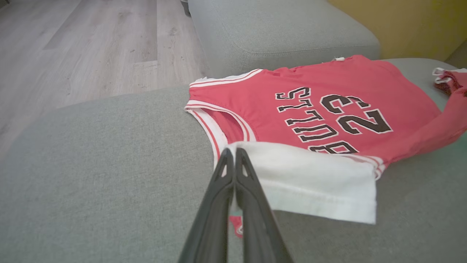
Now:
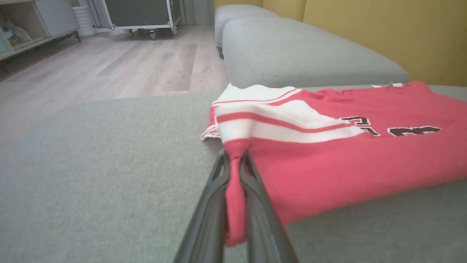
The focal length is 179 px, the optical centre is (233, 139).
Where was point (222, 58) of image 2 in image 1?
[188, 16]
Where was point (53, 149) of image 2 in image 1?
[52, 181]
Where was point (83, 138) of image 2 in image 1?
[80, 164]
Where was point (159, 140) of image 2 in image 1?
[163, 158]
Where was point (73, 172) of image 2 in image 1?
[88, 206]
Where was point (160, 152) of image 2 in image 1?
[168, 173]
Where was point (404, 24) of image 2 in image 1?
out of view
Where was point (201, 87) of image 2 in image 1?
[172, 55]
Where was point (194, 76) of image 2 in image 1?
[161, 42]
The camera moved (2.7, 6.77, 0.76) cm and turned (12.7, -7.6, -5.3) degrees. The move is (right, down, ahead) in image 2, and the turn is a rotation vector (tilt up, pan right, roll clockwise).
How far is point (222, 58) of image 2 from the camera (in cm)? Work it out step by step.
Match in image 1: (188, 16)
Lens distortion: small
Without the rotation = (188, 16) rotated by (-12.7, 7.6, 5.3) degrees = (225, 67)
Parallax in y = 67 − 58 = 9 px, too small to triangulate
Depth ≈ 165.4 cm
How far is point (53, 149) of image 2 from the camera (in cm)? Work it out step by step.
Match in image 1: (52, 181)
Lens distortion: too large to triangulate
Depth ≈ 21.7 cm
